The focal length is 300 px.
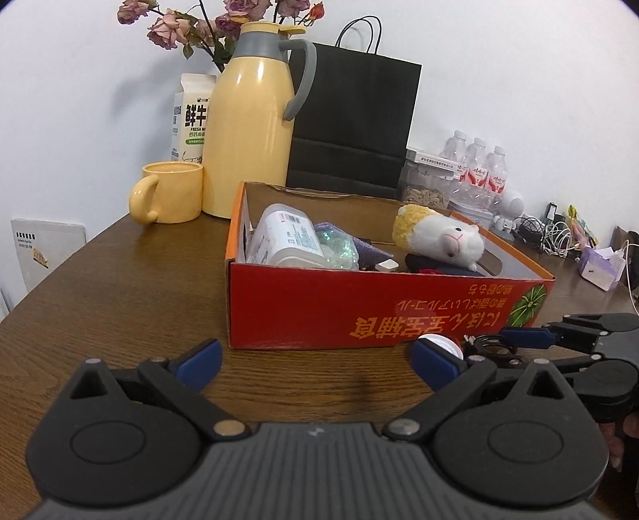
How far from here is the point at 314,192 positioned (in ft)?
1.272

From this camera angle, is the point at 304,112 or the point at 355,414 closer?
the point at 355,414

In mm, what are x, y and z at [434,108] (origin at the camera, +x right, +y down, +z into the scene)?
(277, -376, 595)

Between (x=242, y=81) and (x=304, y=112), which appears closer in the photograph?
(x=242, y=81)

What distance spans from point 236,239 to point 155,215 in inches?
9.73

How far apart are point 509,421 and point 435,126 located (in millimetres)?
715

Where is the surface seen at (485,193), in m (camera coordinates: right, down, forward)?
(0.413, -0.183, 0.637)

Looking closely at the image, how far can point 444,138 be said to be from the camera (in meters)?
0.630

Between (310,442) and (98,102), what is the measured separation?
870mm

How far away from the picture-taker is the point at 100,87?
1.667 feet

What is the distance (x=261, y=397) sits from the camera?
17.2 centimetres

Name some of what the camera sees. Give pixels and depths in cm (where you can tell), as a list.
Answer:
- glittery bag (340, 250): 25.4 cm
- clear plastic container (287, 240)
- yellow thermos jug (251, 132): 37.9 cm
- black paper bag (352, 120): 51.3 cm
- milk carton (191, 116): 42.9 cm
- cable (491, 348)

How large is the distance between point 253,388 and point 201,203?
1.087ft

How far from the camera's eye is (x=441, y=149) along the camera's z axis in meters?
0.643

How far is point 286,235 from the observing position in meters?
0.199

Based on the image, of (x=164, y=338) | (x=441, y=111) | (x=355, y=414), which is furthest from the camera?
(x=441, y=111)

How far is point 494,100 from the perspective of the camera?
0.578 metres

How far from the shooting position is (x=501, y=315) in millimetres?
246
